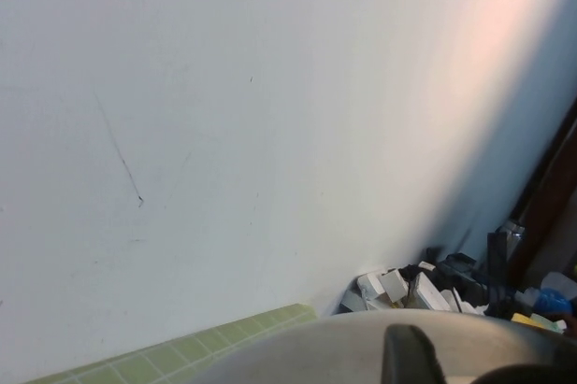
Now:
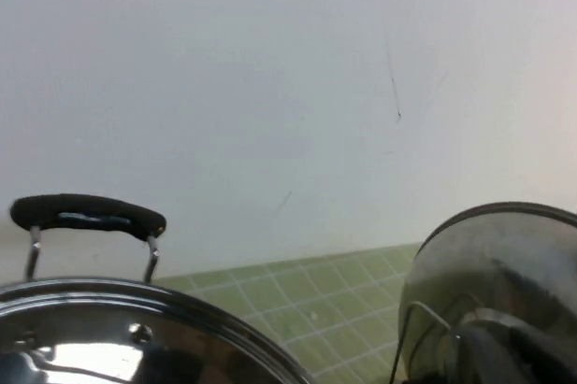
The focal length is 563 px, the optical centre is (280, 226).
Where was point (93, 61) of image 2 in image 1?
out of view
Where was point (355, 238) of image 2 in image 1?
[100, 346]
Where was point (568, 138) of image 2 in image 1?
[322, 218]
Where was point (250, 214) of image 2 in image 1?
out of view
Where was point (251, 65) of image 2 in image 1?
out of view
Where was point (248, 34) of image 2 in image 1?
out of view
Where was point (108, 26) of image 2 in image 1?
out of view
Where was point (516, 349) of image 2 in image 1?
on the gripper
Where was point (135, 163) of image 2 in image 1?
out of view
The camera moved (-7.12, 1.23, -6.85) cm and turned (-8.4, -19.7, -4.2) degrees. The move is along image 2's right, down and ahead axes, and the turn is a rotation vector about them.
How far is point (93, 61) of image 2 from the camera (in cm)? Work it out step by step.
In image 1: out of view, so can't triangulate
Estimated depth ≈ 34.4 cm
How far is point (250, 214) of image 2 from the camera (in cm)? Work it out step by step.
In image 1: out of view, so can't triangulate
Estimated depth ≈ 53.3 cm
